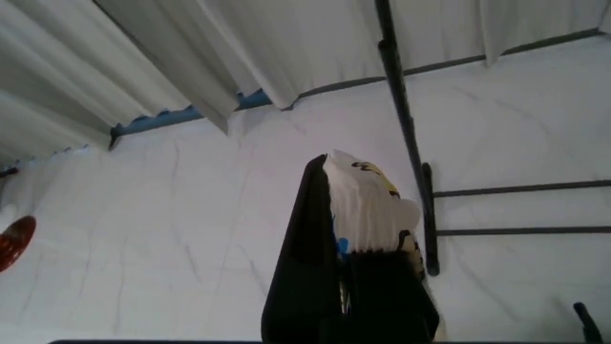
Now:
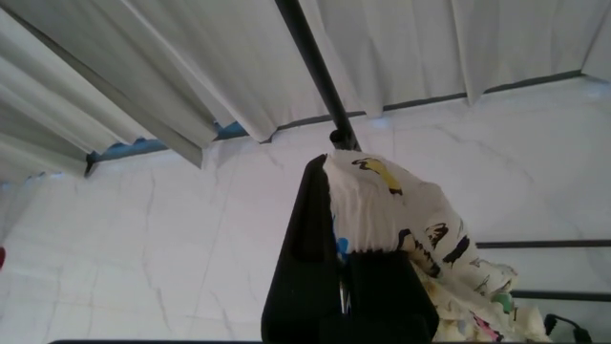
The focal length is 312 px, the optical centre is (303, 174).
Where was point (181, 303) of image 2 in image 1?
[210, 257]
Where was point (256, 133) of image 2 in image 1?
[279, 100]
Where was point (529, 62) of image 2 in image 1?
[547, 22]
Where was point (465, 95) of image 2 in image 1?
[483, 57]
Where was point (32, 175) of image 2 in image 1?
[58, 150]
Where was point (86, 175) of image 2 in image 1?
[110, 148]
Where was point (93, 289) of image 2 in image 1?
[122, 249]
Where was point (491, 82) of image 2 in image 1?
[510, 43]
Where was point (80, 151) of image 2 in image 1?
[105, 124]
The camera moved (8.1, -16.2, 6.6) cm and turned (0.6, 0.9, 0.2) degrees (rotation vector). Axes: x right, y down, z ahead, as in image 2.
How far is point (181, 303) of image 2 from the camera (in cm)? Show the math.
In image 1: (210, 257)
Lens distortion: small
Without the rotation = (210, 257) rotated by (-0.6, -0.9, -0.2) degrees = (205, 261)
Shift in y = 261 - 303 = -42 px
Pixels from centre = 261 - 174 = 87 px
Depth = (focal length × move down - pixels from centre × move ahead) / shift = (312 × (-16.2) - 87 × 6.6) / (-42) = (-5054.4 - 574.2) / (-42) = -5628.6 / (-42) = 134.0 cm
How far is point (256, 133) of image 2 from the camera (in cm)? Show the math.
In image 1: (279, 100)
Lens distortion: small
Without the rotation = (279, 100) rotated by (-0.6, -0.9, -0.2) degrees = (274, 103)
Shift in y = 103 - 133 = -30 px
Pixels from centre = 103 - 174 = -71 px
Depth = (focal length × move down - pixels from centre × move ahead) / shift = (312 × (-16.2) - (-71) × 6.6) / (-30) = (-5054.4 - (-468.6)) / (-30) = -4585.8 / (-30) = 152.9 cm
